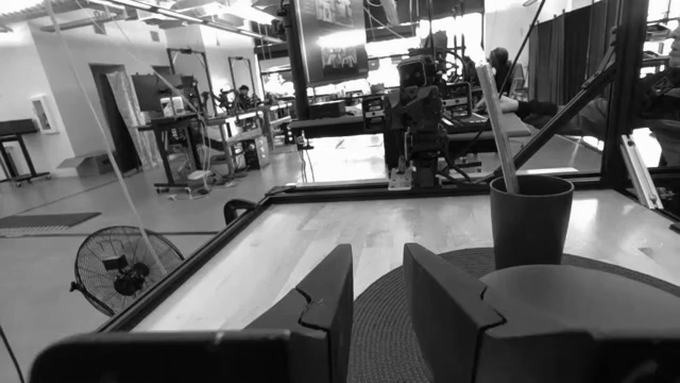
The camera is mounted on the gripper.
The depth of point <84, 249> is 1.63m.
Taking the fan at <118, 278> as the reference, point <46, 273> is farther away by 0.96m.
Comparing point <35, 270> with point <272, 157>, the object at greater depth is point <272, 157>.
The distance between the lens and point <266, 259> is 0.55m.
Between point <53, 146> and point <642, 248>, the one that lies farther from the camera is point <53, 146>.
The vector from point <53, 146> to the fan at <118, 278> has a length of 5.83m.
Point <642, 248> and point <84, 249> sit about 2.03m from each other.
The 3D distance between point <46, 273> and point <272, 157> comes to 3.47m.
